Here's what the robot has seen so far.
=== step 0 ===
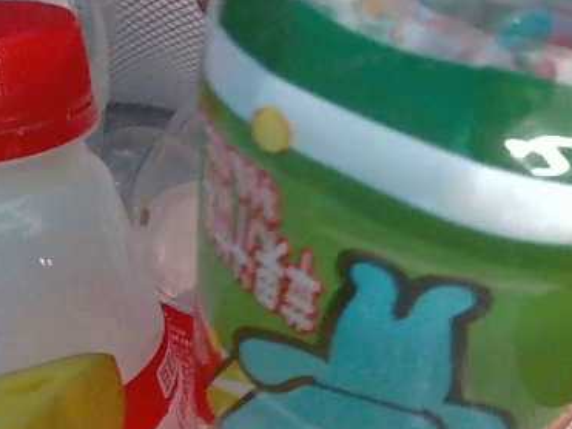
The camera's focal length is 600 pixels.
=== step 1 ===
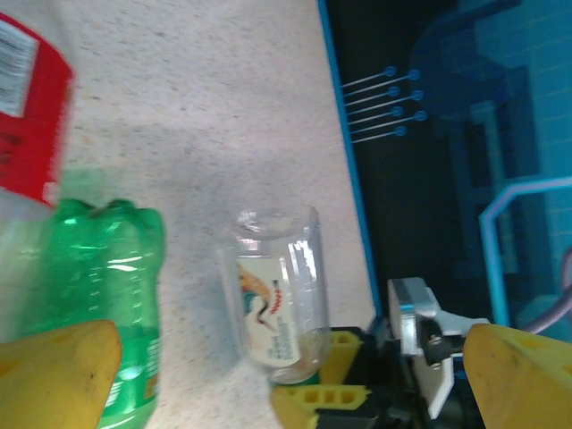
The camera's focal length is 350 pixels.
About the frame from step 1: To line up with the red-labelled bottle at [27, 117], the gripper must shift left.
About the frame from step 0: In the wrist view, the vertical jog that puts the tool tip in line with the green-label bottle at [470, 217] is 40 mm up.
